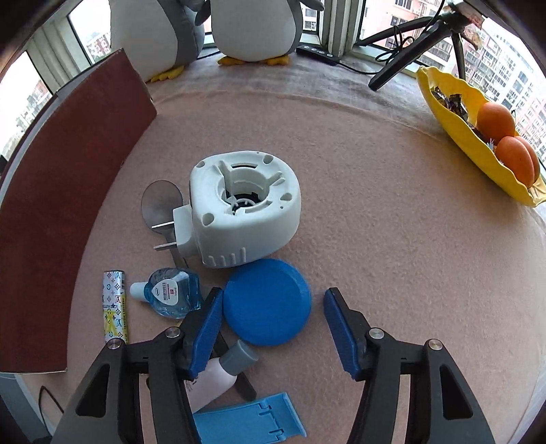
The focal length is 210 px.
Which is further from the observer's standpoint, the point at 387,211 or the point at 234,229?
the point at 387,211

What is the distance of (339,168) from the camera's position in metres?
0.15

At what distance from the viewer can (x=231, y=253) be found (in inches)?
3.82

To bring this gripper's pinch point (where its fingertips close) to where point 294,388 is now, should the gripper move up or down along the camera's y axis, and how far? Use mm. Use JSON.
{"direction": "down", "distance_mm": 56}

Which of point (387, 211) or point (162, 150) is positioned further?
point (162, 150)

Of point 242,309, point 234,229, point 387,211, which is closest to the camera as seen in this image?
point 234,229

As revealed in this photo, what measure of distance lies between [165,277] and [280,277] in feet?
0.22

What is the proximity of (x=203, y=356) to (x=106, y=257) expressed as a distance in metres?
0.13

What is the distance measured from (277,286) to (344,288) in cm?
4.4

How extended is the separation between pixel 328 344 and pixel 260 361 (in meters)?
0.04

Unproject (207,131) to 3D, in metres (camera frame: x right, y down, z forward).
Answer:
(-0.062, -0.100, 0.174)

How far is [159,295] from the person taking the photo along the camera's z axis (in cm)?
10.7

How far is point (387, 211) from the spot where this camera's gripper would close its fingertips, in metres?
0.10

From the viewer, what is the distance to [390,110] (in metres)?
0.18

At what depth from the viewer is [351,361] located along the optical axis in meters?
0.07

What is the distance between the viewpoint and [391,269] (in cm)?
12.6

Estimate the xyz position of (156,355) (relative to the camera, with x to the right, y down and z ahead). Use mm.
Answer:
(-44, 43, 60)

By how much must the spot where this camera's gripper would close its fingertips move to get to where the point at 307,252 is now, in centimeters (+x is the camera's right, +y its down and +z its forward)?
(2.0, -2.7, 0.4)

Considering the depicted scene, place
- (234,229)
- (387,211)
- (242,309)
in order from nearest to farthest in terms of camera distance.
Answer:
(234,229) → (242,309) → (387,211)

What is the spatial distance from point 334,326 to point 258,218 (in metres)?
0.07

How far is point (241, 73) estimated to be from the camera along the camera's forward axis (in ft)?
0.70

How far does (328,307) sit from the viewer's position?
0.360ft

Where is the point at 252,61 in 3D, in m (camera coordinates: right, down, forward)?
(-0.032, -0.254, 0.226)

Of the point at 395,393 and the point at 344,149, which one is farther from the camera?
the point at 344,149

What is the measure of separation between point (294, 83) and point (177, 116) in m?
0.14

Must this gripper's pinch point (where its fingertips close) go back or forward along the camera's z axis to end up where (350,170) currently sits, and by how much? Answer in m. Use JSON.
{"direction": "forward", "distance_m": 0.023}

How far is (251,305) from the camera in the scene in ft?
0.36
